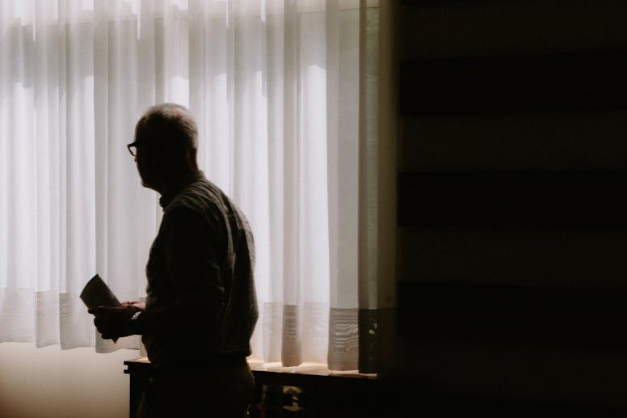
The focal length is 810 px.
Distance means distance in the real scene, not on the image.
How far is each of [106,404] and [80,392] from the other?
0.11 m

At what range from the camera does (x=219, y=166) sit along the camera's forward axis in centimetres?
257

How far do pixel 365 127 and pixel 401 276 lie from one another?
1.49 ft

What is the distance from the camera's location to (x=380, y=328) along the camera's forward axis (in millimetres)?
2396

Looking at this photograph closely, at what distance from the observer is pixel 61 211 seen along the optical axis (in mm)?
2712

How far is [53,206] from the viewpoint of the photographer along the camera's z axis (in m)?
2.75

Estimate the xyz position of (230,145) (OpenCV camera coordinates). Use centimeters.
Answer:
(-26, -20, 257)

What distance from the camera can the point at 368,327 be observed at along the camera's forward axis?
240 centimetres

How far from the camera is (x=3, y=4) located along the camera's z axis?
281 cm

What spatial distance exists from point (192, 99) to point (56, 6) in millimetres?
653

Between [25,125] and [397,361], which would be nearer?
[397,361]

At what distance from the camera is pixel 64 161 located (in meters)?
2.73

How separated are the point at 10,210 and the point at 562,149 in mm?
1829

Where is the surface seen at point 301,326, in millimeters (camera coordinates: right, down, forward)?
(-36, 360, 2493)

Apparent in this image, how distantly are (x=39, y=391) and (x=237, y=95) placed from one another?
133 cm

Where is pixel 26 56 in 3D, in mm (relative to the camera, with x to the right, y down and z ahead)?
(-1012, -539, 2805)

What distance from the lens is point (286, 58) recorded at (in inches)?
98.3

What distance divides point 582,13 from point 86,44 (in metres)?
1.58

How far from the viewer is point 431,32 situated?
2.40 meters
